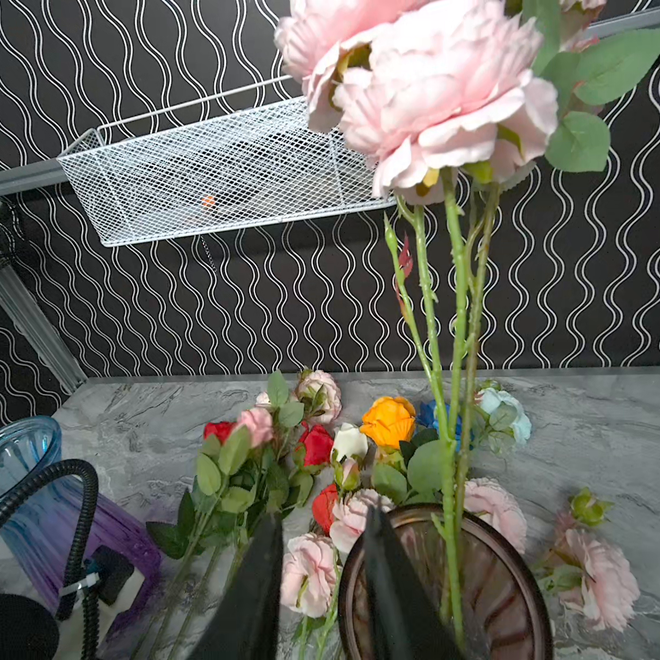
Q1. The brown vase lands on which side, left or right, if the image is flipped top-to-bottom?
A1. Right

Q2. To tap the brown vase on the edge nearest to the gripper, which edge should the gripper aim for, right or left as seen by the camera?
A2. Left

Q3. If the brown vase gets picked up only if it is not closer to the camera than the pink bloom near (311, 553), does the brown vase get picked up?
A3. No

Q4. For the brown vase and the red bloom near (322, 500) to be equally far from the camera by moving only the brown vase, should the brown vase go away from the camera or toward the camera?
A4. Away from the camera

